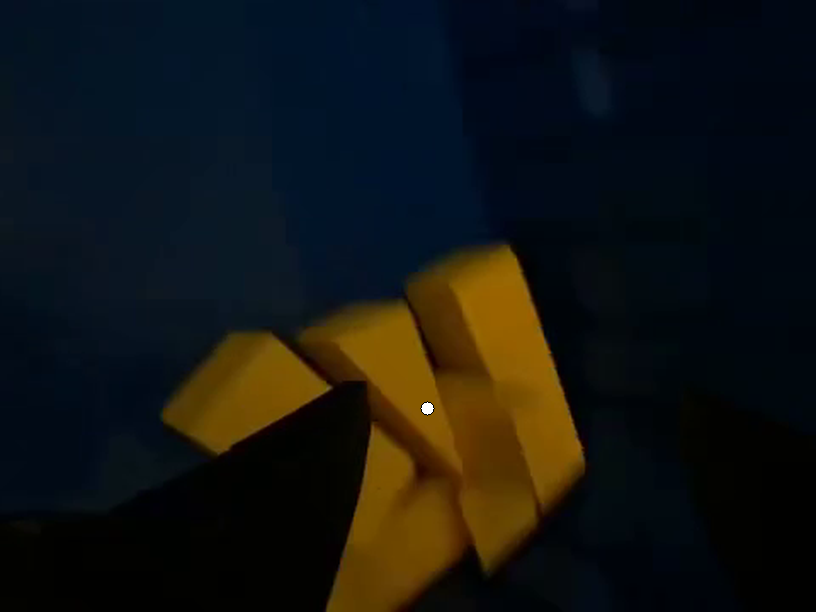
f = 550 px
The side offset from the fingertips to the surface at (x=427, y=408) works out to 2 centimetres left.
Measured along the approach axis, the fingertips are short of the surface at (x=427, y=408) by 4 centimetres.
